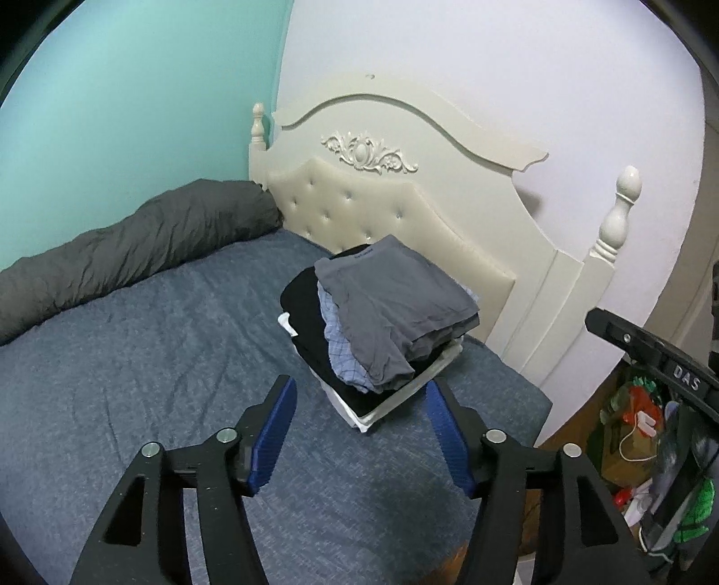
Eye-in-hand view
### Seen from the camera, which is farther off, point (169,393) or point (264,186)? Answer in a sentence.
Of point (169,393) and point (264,186), the more remote from the camera is point (264,186).

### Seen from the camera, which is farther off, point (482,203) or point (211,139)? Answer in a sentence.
Of point (482,203) and point (211,139), the more remote from the camera is point (211,139).

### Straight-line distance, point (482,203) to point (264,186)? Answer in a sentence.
Measured in 3D, the distance from point (482,203) to point (264,186) is 955 mm.

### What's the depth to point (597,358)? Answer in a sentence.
From where the picture was taken, point (597,358) is about 535 mm away.

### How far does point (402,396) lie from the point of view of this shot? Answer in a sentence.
The z-distance from the camera to point (402,396) is 471 mm.

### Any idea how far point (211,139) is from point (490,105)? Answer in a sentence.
In the real scene, point (211,139) and point (490,105) are separated by 1112 mm, point to point.

